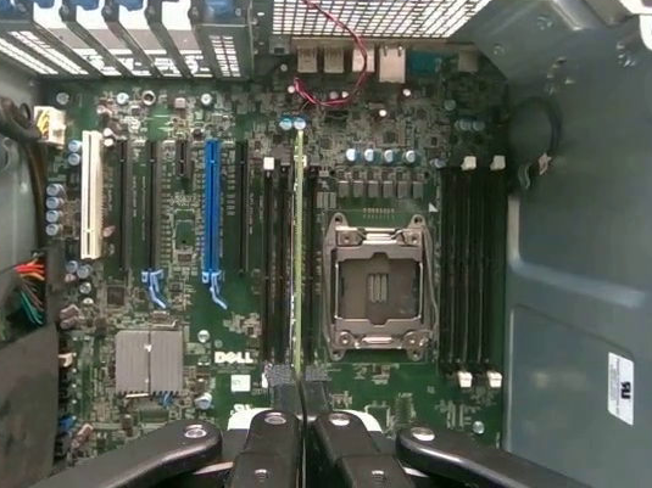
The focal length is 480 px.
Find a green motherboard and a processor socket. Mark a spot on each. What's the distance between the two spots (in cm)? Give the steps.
Green motherboard: pixel (213, 320), depth: about 33.7 cm
Processor socket: pixel (375, 284), depth: about 33.6 cm
Gap across the image: about 11.7 cm
Depth gap = 33.7 - 33.6 = 0.1 cm
Distance = sqrt(gap across the image^2 + depth gap^2) = sqrt(11.7^2 + 0.1^2) = 11.7 cm
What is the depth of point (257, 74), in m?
0.338
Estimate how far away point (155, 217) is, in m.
0.328
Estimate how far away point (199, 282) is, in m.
0.337
